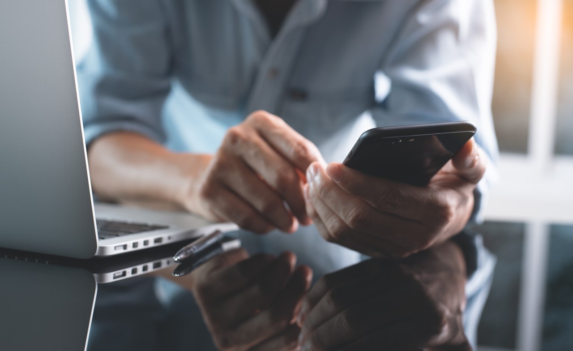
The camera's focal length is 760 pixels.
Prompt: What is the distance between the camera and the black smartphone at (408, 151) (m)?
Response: 0.437 m

